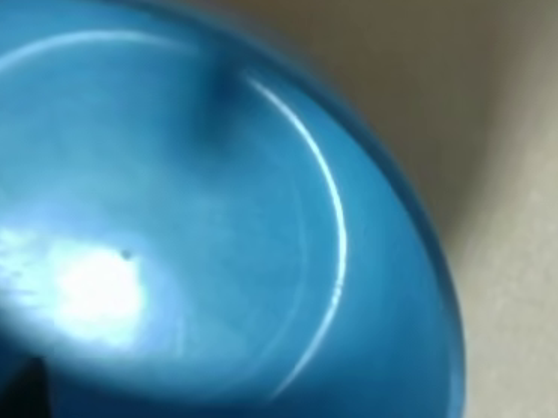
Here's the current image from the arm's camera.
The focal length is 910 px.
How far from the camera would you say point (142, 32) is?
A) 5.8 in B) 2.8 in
A
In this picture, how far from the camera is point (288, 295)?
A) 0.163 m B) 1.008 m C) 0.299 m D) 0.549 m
A
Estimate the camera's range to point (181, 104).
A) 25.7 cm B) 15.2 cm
B
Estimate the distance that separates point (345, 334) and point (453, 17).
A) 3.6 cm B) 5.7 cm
B
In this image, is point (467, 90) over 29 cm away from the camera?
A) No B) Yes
A
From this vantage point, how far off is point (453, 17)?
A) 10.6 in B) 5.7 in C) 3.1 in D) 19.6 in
B
